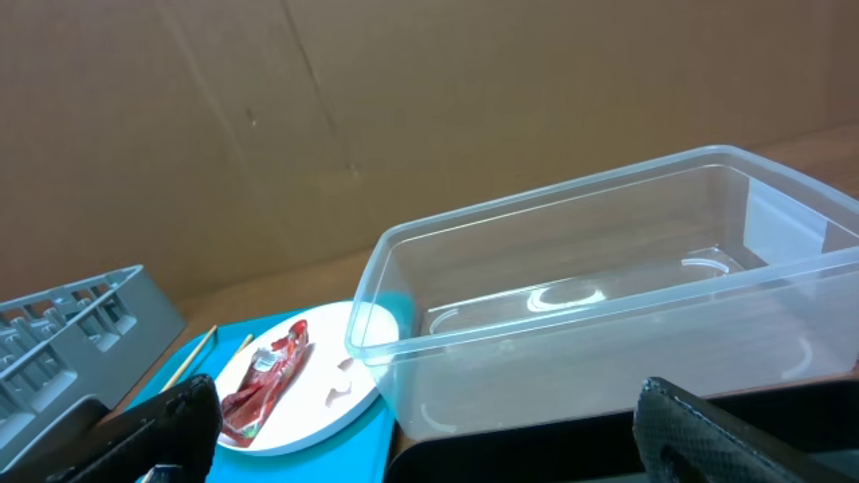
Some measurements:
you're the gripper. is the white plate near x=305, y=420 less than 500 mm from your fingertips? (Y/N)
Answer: Y
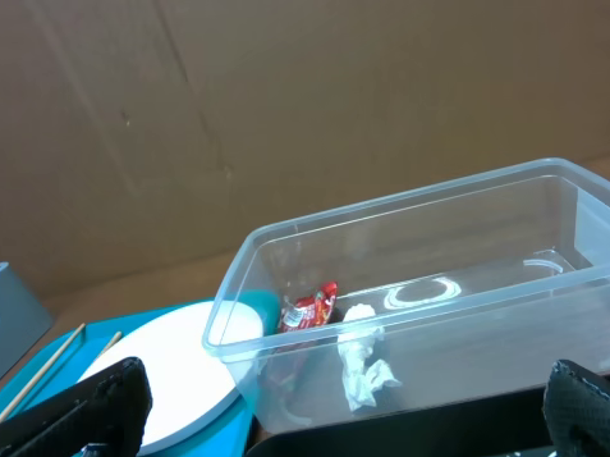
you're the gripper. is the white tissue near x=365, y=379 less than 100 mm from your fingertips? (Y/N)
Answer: N
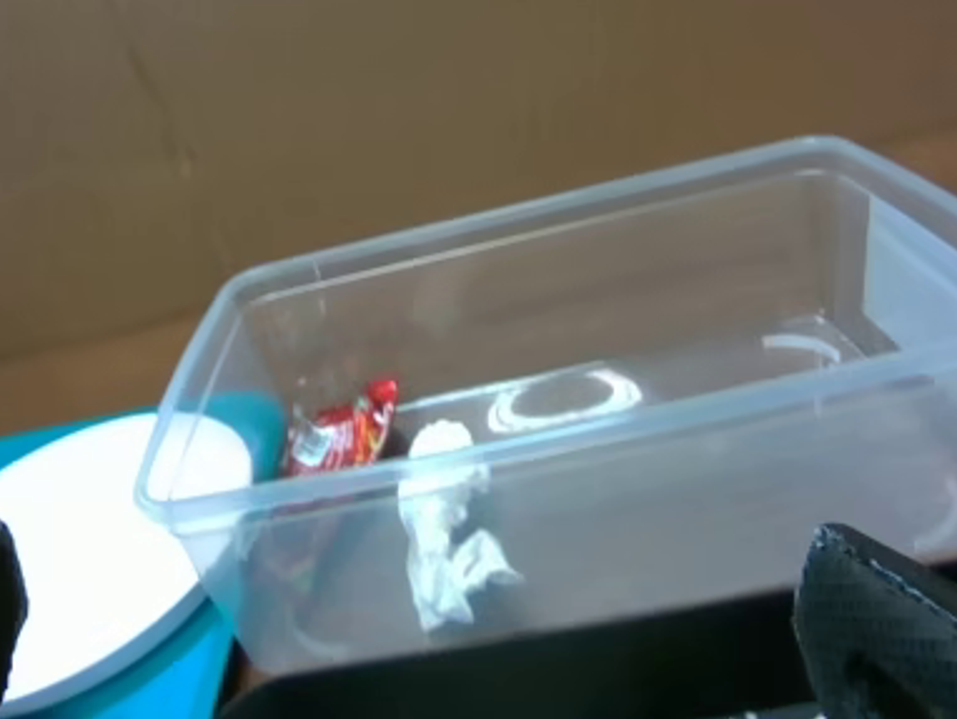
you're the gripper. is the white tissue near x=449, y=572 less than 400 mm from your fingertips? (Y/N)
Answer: Y
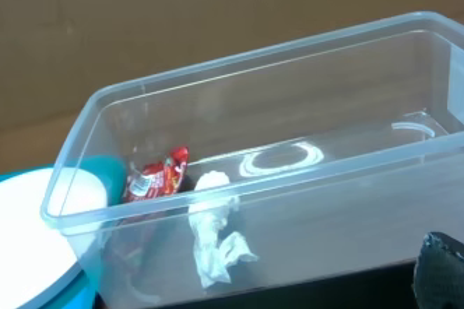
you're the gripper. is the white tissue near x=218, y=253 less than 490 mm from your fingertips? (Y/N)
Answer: Y
